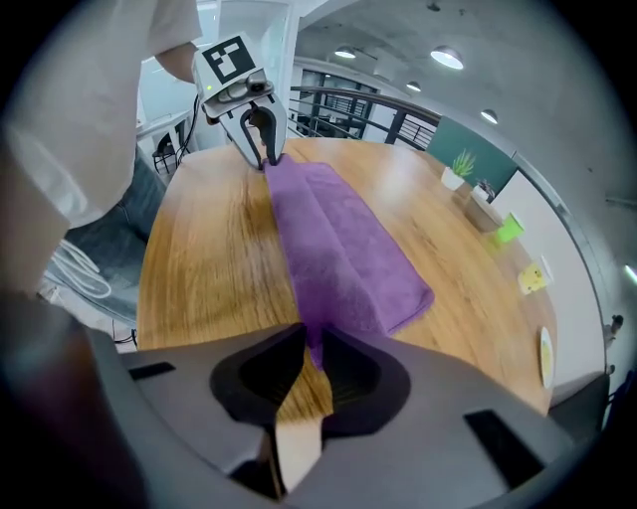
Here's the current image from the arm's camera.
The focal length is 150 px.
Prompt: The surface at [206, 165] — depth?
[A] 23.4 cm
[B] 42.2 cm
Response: [A] 23.4 cm

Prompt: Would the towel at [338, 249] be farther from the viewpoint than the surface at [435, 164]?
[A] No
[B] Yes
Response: [A] No

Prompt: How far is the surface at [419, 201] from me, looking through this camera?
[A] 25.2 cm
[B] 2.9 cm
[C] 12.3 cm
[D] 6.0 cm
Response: [A] 25.2 cm

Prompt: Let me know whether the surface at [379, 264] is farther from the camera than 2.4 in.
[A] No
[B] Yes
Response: [B] Yes

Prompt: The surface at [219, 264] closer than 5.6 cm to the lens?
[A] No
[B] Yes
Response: [A] No

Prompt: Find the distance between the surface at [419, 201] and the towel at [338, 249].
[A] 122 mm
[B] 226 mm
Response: [B] 226 mm

